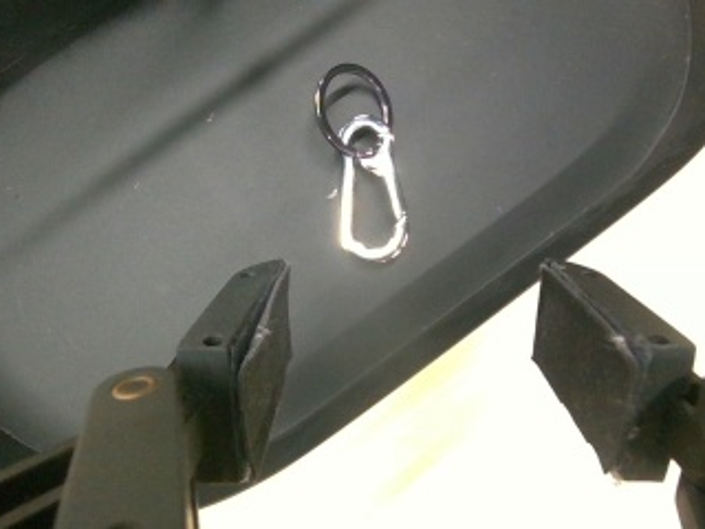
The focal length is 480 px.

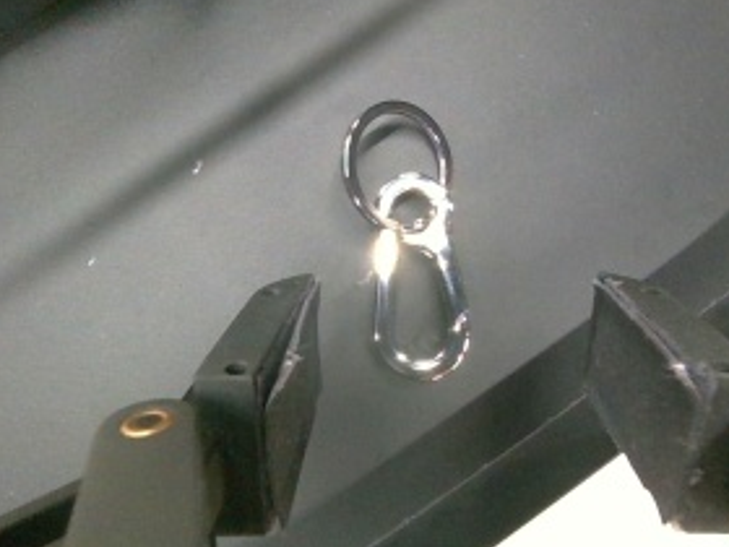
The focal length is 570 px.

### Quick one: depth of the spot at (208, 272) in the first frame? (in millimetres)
160 millimetres

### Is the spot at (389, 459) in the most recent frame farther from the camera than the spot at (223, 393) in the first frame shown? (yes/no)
yes

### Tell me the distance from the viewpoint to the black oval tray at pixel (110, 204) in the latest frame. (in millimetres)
137 millimetres

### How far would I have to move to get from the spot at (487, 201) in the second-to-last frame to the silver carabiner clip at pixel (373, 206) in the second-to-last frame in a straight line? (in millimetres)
41 millimetres

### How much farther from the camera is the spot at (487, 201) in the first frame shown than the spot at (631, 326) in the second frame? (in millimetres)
82 millimetres

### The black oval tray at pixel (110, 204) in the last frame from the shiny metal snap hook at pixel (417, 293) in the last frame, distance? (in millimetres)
76 millimetres

